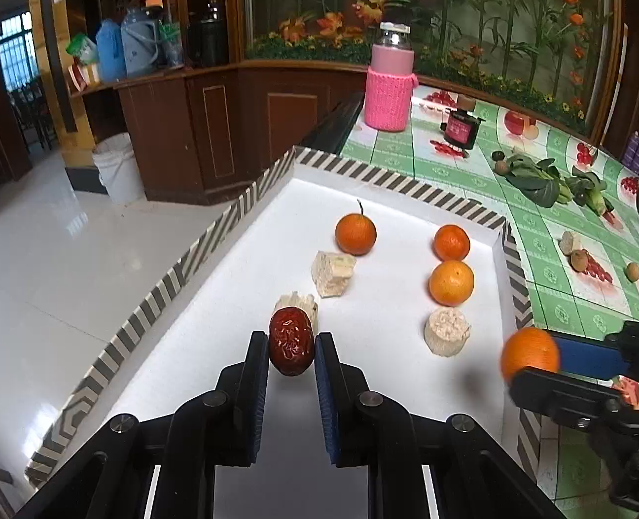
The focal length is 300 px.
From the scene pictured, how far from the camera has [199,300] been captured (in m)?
0.185

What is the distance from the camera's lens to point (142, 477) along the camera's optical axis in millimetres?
51

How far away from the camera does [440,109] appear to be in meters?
0.549

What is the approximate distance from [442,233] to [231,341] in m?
0.181

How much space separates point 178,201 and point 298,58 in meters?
0.980

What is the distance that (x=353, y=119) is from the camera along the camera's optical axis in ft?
1.615

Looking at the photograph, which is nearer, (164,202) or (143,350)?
(143,350)

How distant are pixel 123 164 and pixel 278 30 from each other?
1.083m

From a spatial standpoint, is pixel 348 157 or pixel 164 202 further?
pixel 164 202

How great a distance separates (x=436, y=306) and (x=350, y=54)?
4.125 feet

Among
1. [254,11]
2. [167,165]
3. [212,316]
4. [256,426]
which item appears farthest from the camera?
[167,165]

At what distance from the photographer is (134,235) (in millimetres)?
1340

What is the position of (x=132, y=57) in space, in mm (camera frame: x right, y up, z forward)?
(-814, 935, 957)

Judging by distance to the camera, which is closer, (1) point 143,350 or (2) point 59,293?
(1) point 143,350

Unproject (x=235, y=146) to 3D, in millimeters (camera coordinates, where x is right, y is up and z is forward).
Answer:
(-413, 573, 1417)

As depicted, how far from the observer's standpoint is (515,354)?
10.6 cm

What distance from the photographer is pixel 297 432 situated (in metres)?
0.138

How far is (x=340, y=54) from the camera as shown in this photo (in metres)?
1.085

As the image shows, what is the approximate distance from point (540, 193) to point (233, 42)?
1302 mm

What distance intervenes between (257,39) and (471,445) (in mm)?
1515

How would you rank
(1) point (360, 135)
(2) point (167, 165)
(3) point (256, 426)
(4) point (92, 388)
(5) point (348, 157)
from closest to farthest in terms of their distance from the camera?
1. (3) point (256, 426)
2. (4) point (92, 388)
3. (5) point (348, 157)
4. (1) point (360, 135)
5. (2) point (167, 165)

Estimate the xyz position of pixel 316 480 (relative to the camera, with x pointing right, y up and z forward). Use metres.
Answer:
(0.001, -0.108, 0.121)

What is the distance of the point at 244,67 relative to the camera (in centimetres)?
113.0
